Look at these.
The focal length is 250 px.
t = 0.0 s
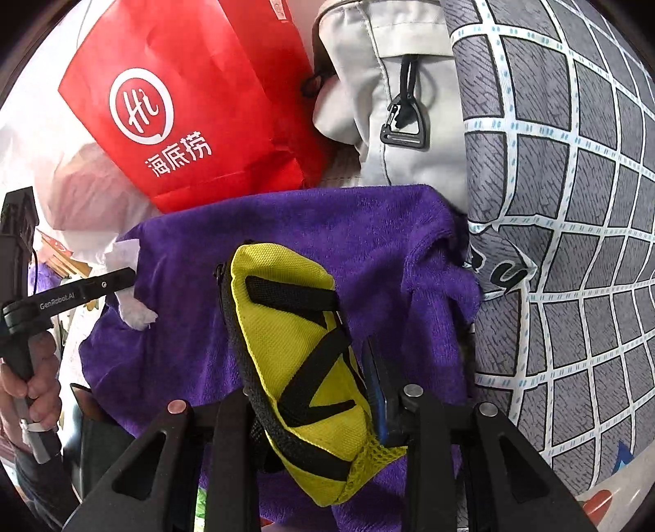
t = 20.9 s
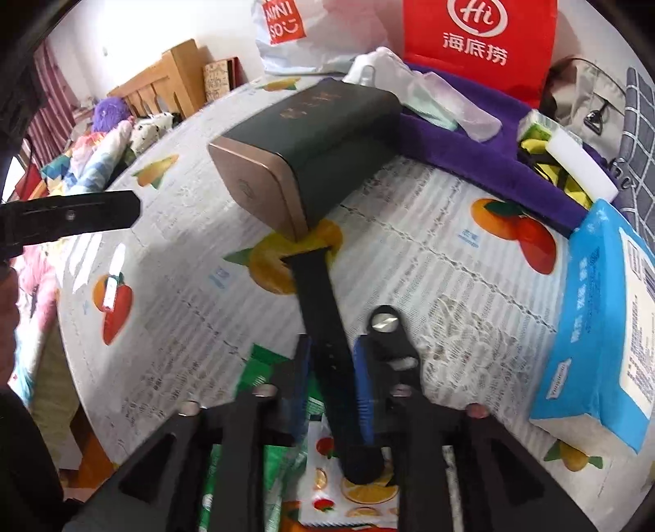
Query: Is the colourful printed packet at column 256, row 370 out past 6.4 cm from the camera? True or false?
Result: True
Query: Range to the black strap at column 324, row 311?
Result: About 13.9 cm.
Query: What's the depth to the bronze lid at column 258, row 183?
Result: Estimated at 13.1 cm.
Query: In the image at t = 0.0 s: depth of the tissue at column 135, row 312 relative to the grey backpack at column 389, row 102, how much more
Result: 4.8 cm more distance.
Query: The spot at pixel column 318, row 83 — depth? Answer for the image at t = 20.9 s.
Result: Roughly 16.4 cm from the viewpoint.
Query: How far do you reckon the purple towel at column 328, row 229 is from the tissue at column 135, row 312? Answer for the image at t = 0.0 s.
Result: About 19.6 cm.
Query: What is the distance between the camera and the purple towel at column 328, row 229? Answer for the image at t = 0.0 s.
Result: Roughly 18.7 cm from the viewpoint.
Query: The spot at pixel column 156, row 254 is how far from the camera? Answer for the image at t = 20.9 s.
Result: Approximately 17.3 cm.
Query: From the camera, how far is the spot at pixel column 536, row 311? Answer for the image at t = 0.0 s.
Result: The spot at pixel column 536, row 311 sits about 10.1 cm away.
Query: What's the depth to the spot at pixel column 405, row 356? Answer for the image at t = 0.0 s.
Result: Estimated at 12.3 cm.
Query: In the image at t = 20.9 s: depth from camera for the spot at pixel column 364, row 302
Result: About 14.1 cm from the camera.
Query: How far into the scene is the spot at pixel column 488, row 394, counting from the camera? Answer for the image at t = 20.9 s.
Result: The depth is 10.8 cm.
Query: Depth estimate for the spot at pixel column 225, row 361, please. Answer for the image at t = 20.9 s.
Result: Approximately 13.1 cm.
